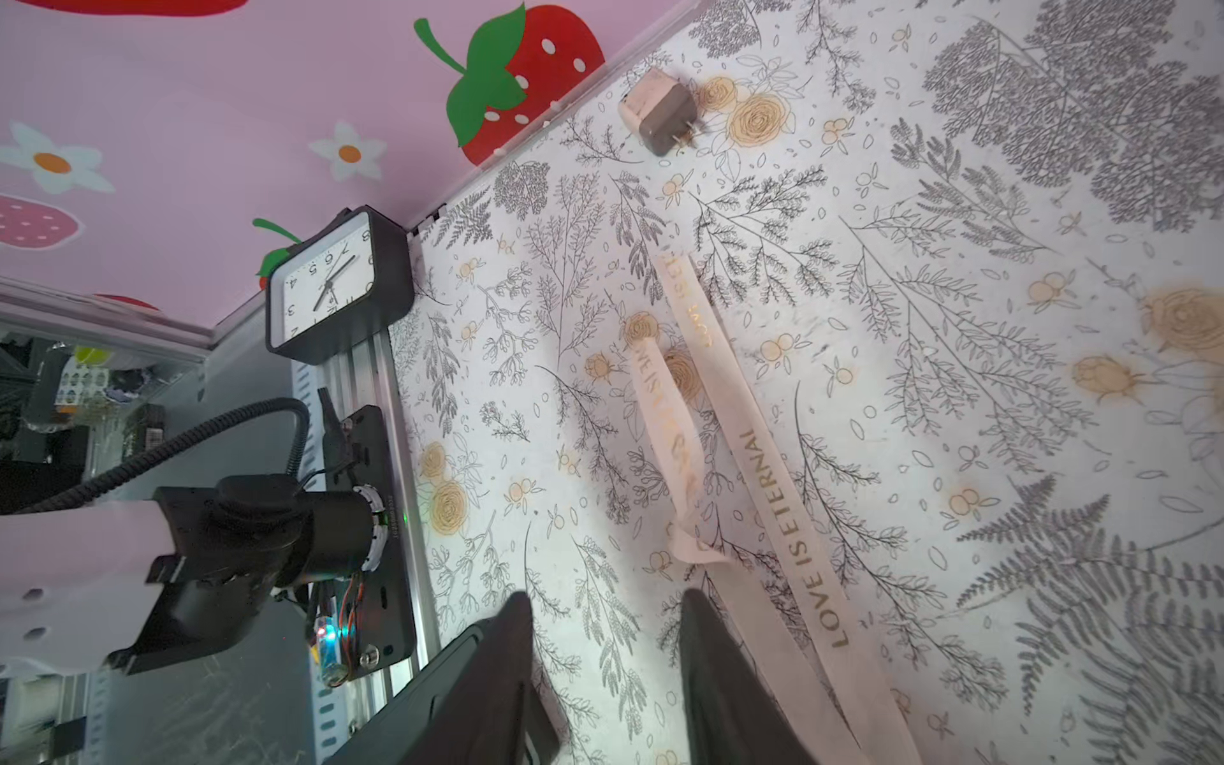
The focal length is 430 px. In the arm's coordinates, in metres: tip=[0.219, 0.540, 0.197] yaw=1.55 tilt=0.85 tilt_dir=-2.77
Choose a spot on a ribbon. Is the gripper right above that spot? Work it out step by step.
Ribbon: at (781, 477)
Where the gripper would land: (719, 551)
Error right in the picture ~ 0.038 m
Error up in the picture ~ 0.039 m
Picture right, in the arm's axes = (cos(yaw), sin(yaw)) = (cos(1.55), sin(1.55)) = (0.021, 1.000)
Picture up, in the arm's axes = (-sin(yaw), cos(yaw)) = (-1.000, 0.021)
Move = error right * picture right + error up * picture up = 0.038 * (0.021, 1.000) + 0.039 * (-1.000, 0.021) = (-0.038, 0.039) m
Target = tip + move = (0.219, 0.540) + (-0.038, 0.039) = (0.181, 0.579) m
Distance to move = sqrt((-0.038)**2 + 0.039**2) = 0.054 m
Lined up (within 0.02 m)? 0.054 >= 0.02, so no
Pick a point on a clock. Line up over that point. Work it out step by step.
Clock: at (332, 284)
Where the gripper would land: (719, 551)
Error right in the picture ~ -0.337 m
Error up in the picture ~ 0.214 m
Picture right, in the arm's axes = (cos(yaw), sin(yaw)) = (cos(1.55), sin(1.55)) = (0.021, 1.000)
Picture up, in the arm's axes = (-sin(yaw), cos(yaw)) = (-1.000, 0.021)
Move = error right * picture right + error up * picture up = -0.337 * (0.021, 1.000) + 0.214 * (-1.000, 0.021) = (-0.221, -0.333) m
Target = tip + move = (0.219, 0.540) + (-0.221, -0.333) = (-0.002, 0.207) m
Distance to move = sqrt((-0.221)**2 + (-0.333)**2) = 0.400 m
Already lined up (within 0.02 m)? 0.400 >= 0.02, so no
